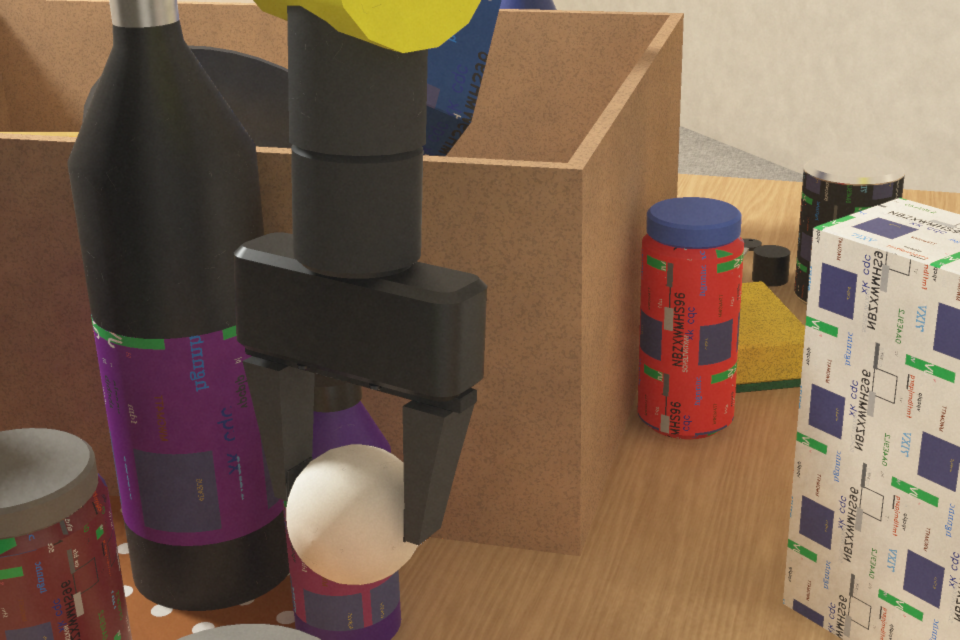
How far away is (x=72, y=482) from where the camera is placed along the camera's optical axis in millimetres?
562

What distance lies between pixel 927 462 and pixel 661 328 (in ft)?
0.828

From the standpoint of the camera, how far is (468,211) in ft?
2.135

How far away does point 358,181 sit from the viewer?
1.514ft

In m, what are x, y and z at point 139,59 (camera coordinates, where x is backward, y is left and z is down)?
(-0.588, 0.153, -0.117)

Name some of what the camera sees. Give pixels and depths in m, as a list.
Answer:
- cap (771, 265): 1.052 m
- bottle (175, 316): 0.611 m

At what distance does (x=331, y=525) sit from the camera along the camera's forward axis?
0.508 metres

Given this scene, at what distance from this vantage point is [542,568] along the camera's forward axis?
70.5cm

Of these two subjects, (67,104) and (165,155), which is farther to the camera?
(67,104)

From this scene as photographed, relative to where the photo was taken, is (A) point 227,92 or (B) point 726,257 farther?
(A) point 227,92

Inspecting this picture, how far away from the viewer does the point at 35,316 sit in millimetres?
747

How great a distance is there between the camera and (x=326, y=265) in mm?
474

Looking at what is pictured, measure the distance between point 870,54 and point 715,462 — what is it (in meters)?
3.219

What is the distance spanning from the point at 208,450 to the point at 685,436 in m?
0.321

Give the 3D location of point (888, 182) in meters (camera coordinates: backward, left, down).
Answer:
(-0.961, -0.300, -0.101)

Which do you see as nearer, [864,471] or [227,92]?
[864,471]

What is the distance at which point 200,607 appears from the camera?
2.220 ft

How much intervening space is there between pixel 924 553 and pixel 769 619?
0.334 ft
